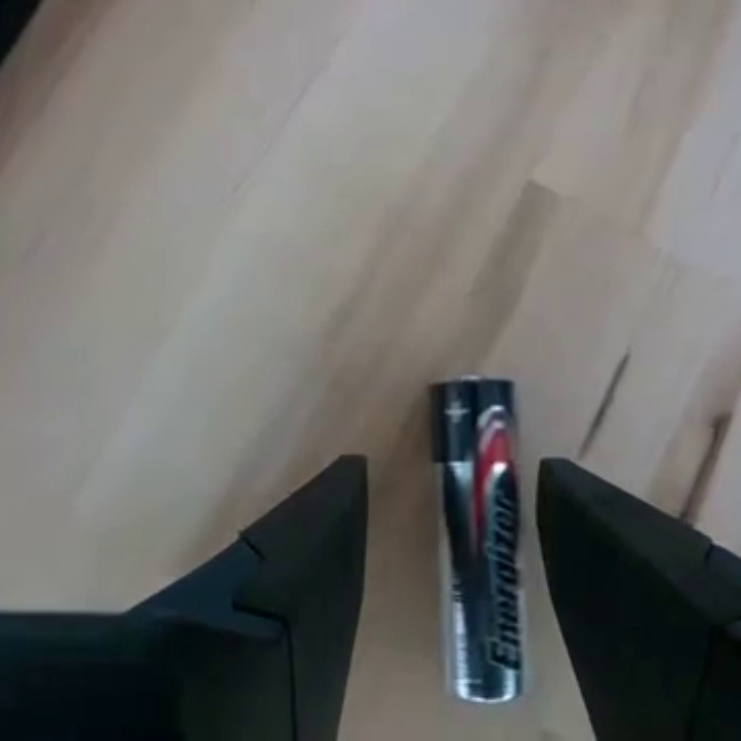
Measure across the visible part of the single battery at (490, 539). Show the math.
Actual span ≈ 1.1 cm
Edges: (447, 541), (517, 538)
Span in the image = √((517 - 447)² + (541 - 538)²) = 70 px
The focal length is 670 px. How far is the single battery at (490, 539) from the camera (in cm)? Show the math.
Distance = focal length × actual span / span in the image = 670 × 1.1 / 70 = 10.5 cm
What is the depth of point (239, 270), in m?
0.117
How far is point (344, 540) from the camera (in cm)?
8.3
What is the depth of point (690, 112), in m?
0.124
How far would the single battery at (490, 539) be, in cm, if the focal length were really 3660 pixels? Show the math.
Distance = focal length × actual span / span in the image = 3660 × 1.1 / 70 = 57.5 cm
